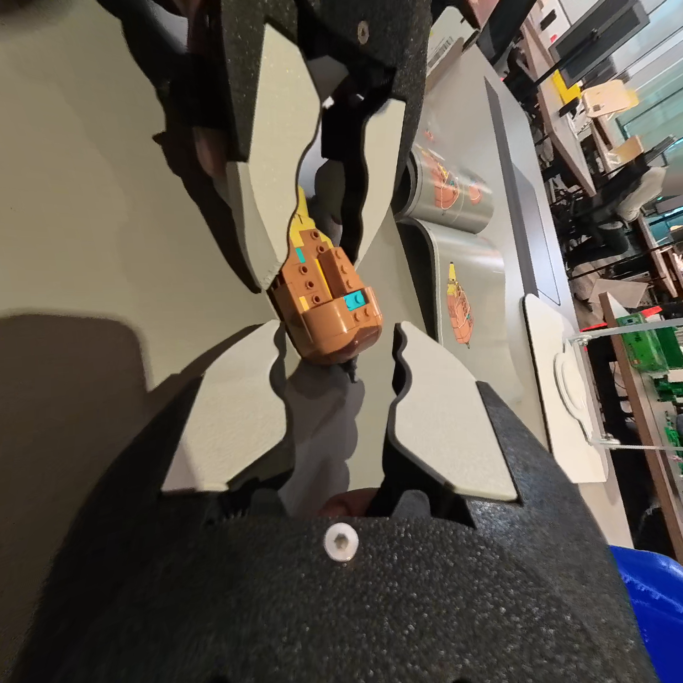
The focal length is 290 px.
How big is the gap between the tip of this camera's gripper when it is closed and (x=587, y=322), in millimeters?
4645

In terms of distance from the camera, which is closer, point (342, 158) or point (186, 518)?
point (186, 518)

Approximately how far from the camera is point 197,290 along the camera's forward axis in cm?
13.6

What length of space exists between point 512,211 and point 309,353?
44.2 cm

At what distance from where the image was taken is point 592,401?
42.0 centimetres

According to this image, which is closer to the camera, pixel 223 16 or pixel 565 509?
pixel 565 509

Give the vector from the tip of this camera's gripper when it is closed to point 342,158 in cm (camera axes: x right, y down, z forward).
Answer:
(0.1, -8.7, 0.5)

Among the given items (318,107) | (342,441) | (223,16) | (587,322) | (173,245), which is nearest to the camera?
(223,16)

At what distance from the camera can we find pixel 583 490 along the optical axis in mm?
329

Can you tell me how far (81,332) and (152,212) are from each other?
6.3cm

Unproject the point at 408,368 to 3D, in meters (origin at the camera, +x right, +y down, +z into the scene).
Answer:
(0.023, 0.009, 0.098)

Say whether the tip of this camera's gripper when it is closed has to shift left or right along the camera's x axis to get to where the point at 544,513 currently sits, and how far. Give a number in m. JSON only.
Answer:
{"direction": "right", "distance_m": 0.042}

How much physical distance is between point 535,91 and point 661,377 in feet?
5.86

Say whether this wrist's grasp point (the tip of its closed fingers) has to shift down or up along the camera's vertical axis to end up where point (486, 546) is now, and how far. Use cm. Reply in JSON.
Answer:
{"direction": "down", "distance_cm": 4.4}

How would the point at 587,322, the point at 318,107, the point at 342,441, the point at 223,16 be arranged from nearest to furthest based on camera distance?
the point at 223,16, the point at 318,107, the point at 342,441, the point at 587,322

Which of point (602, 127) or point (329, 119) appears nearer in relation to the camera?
point (329, 119)

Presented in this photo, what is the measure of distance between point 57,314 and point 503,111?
0.75 metres

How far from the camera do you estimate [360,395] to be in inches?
6.95

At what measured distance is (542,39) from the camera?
2253 millimetres

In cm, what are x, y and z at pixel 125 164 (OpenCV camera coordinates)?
(-9.9, -8.1, 13.2)

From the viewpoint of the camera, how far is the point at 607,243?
10.255 feet

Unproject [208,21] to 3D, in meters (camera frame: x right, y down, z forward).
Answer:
(-0.042, -0.101, 0.090)

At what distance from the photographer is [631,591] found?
0.12m

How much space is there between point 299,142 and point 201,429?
11.1 centimetres

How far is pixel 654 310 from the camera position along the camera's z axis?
2.44 meters

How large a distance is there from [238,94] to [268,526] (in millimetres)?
125

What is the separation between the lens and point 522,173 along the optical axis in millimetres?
519
